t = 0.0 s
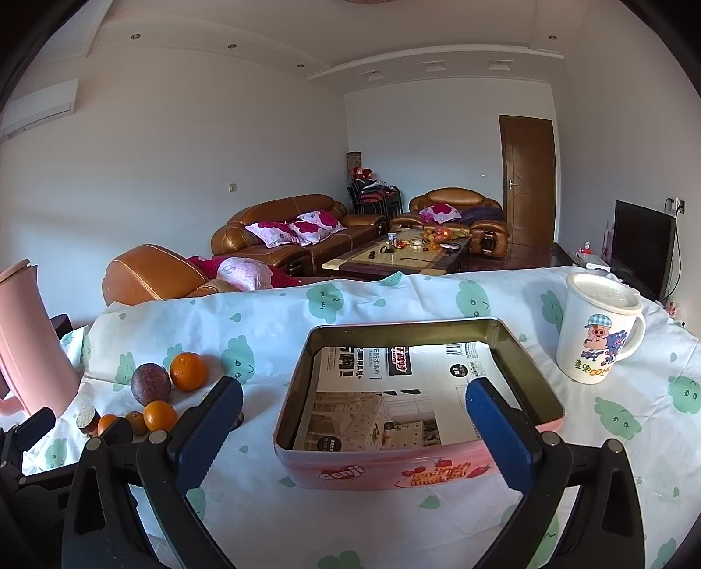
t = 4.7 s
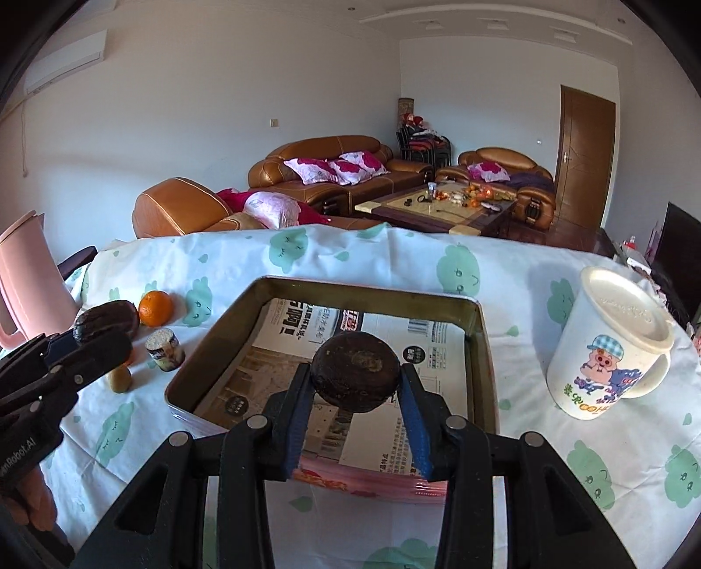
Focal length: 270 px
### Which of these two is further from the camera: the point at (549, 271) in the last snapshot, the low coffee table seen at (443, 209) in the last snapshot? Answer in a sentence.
I think the low coffee table seen at (443, 209) in the last snapshot.

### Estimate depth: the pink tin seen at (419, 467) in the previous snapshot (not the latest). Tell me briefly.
About 0.5 ft.

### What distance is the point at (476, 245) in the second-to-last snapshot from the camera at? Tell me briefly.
9.9 ft.

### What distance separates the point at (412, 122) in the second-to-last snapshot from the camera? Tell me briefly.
About 11.9 ft from the camera.

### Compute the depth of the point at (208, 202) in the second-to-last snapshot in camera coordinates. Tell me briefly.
7.6 ft, roughly.

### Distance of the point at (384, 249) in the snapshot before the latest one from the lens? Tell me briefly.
6.3 ft.

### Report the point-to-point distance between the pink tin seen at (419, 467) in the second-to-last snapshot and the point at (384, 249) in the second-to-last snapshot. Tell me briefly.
~6.1 ft

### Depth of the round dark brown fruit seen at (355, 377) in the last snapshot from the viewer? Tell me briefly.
Depth: 0.3 ft.

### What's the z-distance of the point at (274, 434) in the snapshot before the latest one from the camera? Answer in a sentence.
That's 0.5 ft.

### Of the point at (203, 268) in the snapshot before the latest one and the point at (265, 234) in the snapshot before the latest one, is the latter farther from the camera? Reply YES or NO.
YES

